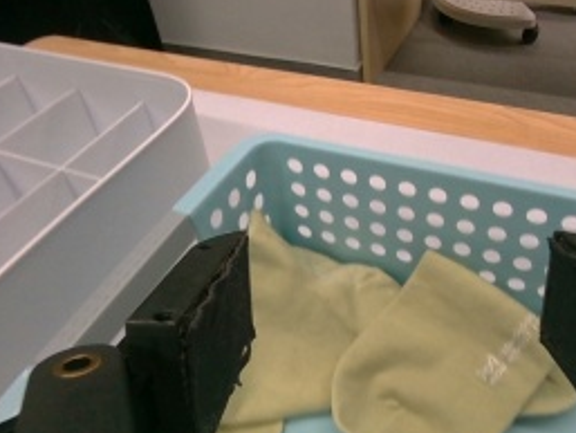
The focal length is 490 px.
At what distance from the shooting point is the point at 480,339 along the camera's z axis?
21.5 centimetres

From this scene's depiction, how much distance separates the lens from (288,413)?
222 millimetres

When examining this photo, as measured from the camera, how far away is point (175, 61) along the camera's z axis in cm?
56.2

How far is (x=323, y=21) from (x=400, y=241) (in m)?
1.372

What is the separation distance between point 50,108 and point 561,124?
1.291 feet

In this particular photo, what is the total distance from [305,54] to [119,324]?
1.511 metres

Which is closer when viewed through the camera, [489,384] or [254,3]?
[489,384]

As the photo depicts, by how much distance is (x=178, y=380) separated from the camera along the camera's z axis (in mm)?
71

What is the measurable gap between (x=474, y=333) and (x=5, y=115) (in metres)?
0.374

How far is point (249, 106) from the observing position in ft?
1.426

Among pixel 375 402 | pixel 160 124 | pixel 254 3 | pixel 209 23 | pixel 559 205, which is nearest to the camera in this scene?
pixel 559 205

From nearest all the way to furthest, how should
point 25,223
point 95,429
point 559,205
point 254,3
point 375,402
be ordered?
point 95,429
point 559,205
point 375,402
point 25,223
point 254,3

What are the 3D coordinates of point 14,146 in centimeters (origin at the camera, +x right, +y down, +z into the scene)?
(-17.6, -4.5, 34.6)

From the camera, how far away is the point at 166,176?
29.4cm

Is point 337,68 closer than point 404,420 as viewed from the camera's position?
No

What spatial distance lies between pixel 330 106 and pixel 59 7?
1.295 m

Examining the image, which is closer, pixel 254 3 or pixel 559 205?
pixel 559 205

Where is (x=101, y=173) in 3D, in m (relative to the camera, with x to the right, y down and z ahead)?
(-0.116, -0.027, 0.329)

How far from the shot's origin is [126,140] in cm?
34.2

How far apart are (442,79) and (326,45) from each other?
393 millimetres

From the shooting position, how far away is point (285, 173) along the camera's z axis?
26.0 centimetres

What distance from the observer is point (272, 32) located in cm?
158.7

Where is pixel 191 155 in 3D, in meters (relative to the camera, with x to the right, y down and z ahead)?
(-0.058, -0.037, 0.312)
